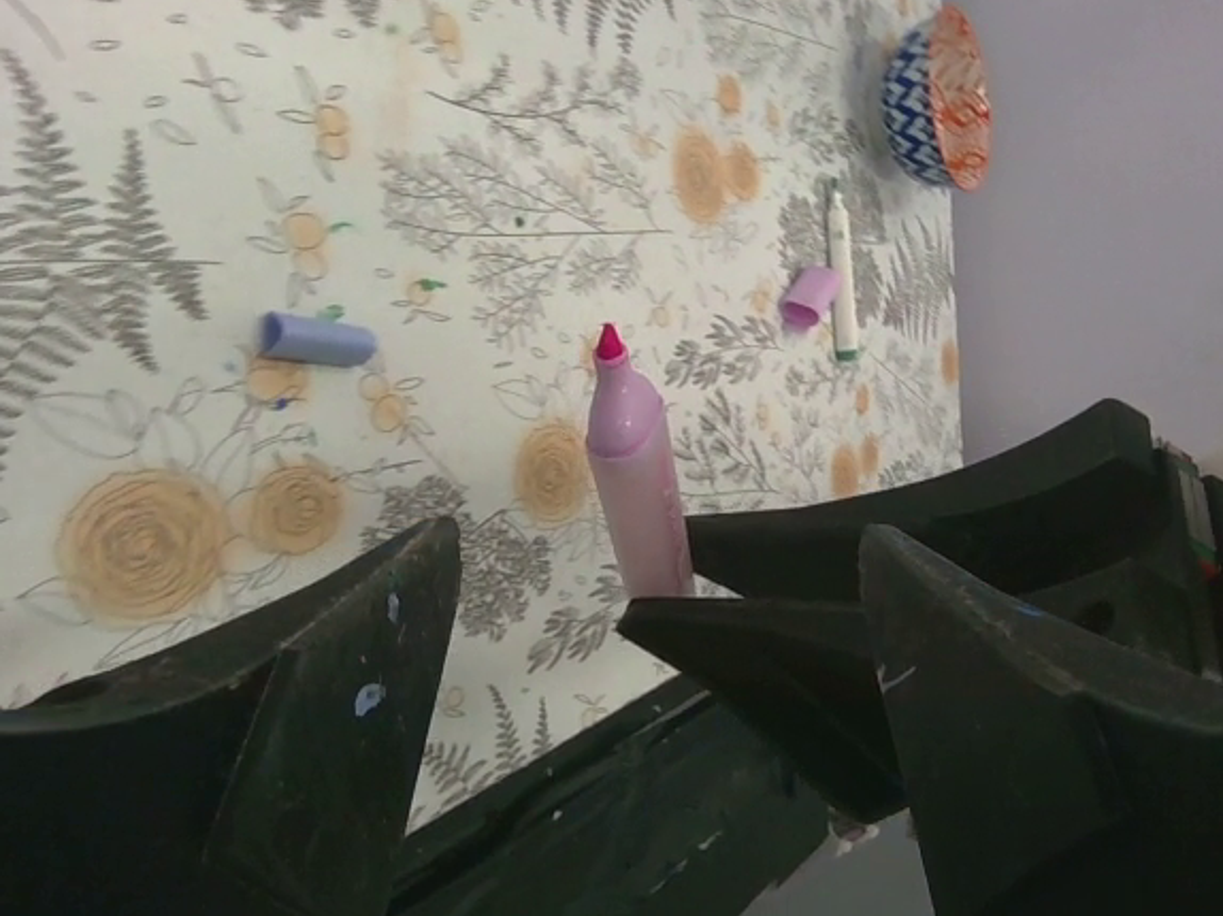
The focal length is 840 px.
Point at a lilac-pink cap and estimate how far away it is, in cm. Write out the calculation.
Location: (808, 299)
Edge pixels: (790, 328), (827, 269)
Apparent span = √((827 − 790)² + (328 − 269)²) = 70 px
Actual span ≈ 4.0 cm
Distance = focal length × actual span / apparent span = 840 × 4.0 / 70 = 48.0 cm
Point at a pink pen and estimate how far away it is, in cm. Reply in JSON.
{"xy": [636, 486], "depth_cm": 18.2}
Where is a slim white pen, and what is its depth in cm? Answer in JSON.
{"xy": [842, 273], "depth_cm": 51.2}
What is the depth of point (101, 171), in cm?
20.4
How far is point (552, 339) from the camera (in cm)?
32.9
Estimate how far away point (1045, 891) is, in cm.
7.7
